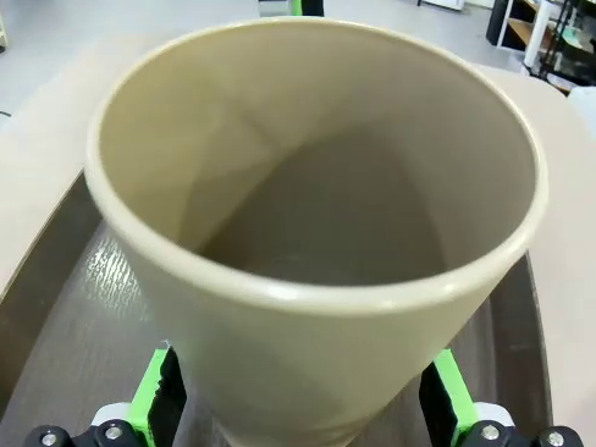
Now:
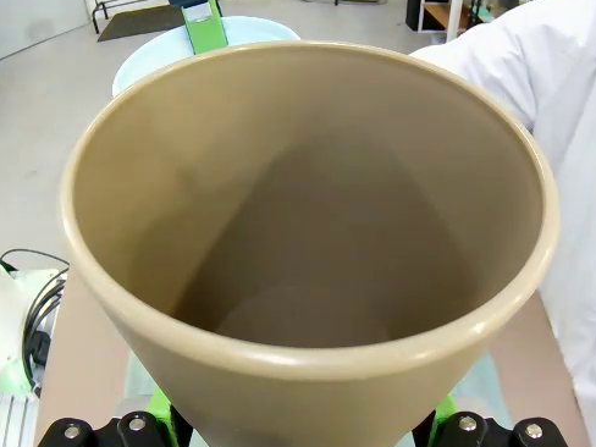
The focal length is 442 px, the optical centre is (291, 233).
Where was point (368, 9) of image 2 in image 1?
[450, 16]
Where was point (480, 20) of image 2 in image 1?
[563, 40]
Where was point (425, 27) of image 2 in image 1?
[505, 43]
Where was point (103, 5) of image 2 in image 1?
out of view
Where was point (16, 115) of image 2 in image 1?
[70, 45]
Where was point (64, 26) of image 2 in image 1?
out of view
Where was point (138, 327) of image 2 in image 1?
on the gripper
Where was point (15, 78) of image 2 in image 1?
[79, 12]
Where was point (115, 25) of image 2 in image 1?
out of view
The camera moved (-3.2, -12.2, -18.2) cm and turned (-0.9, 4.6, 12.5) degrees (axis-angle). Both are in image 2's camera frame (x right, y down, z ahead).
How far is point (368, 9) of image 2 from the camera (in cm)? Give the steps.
Match in image 1: (450, 16)
Lens distortion: too large to triangulate
Depth by eye ≈ 323.0 cm
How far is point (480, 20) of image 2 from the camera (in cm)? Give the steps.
Match in image 1: (563, 40)
Lens distortion: too large to triangulate
Depth by eye ≈ 218.2 cm
